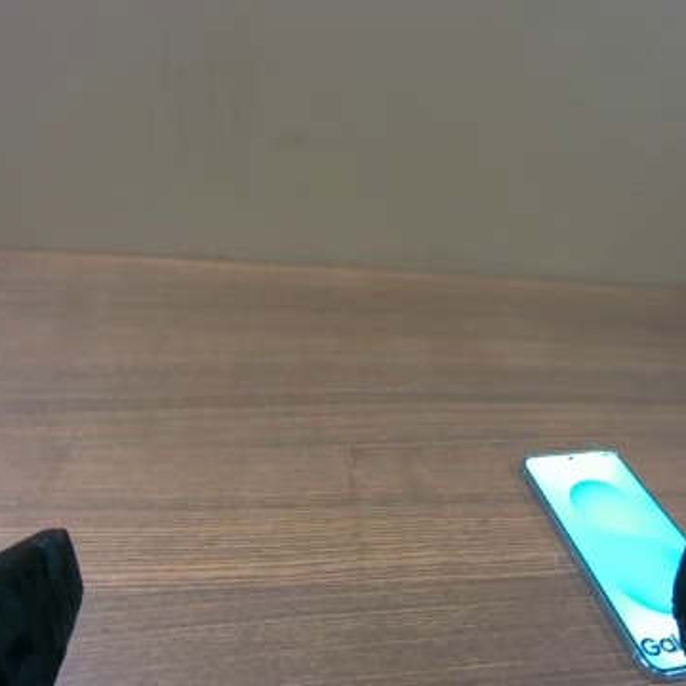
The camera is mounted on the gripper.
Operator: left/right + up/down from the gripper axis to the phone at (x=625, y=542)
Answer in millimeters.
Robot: right: 131 mm / down: 173 mm
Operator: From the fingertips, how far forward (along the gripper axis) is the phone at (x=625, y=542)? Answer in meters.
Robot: 0.184 m
